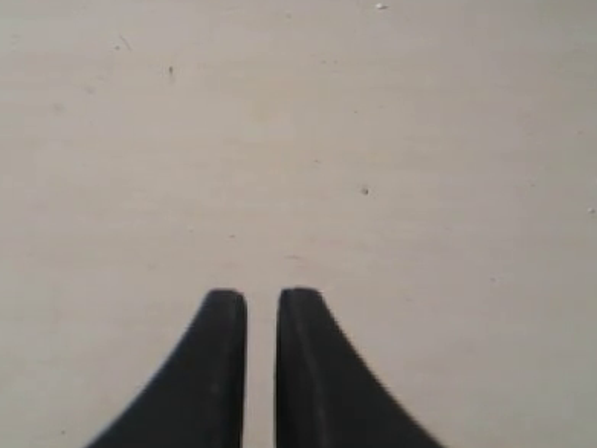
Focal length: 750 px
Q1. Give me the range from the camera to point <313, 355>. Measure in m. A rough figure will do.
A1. 0.10 metres

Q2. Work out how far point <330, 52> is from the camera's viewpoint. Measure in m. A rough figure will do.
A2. 0.56 metres

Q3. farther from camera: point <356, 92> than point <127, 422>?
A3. Yes

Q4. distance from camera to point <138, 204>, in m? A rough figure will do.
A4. 0.41 metres

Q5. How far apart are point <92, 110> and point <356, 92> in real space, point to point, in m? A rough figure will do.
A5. 0.18 metres

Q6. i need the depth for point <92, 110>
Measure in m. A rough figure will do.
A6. 0.48 metres

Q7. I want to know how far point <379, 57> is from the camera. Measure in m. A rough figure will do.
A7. 0.55 metres

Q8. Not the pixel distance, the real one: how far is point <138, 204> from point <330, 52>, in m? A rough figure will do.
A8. 0.22 metres

